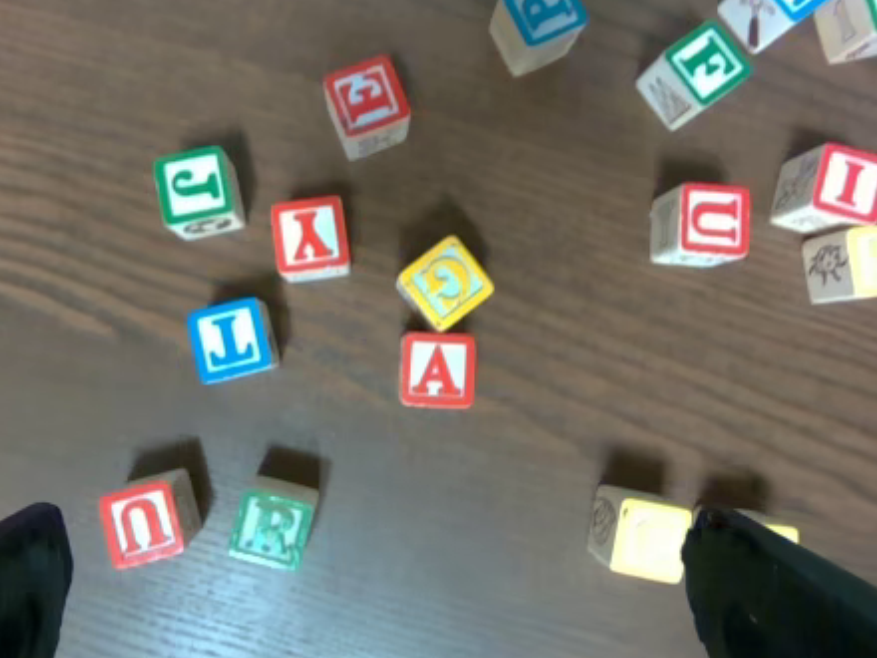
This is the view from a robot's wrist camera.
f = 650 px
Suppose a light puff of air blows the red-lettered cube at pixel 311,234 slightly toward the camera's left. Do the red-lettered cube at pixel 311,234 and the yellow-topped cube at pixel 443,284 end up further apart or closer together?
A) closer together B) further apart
B
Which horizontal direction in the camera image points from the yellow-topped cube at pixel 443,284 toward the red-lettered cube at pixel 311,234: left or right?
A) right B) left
B
